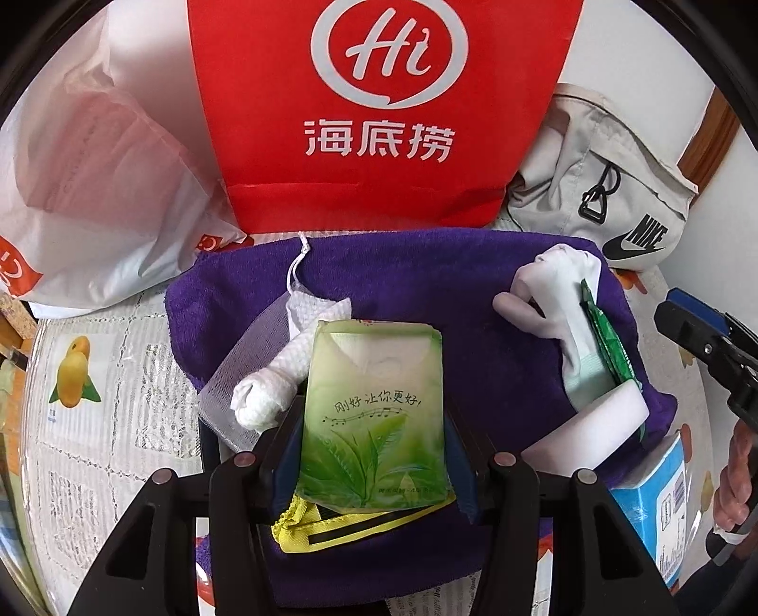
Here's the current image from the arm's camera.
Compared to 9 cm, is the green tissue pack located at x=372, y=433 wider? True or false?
false
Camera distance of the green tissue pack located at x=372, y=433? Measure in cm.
About 10.0 cm.
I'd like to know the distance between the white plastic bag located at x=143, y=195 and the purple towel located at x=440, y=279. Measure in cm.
22.0 cm or so.
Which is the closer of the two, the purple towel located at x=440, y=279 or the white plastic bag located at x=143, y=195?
It looks like the white plastic bag is nearer.
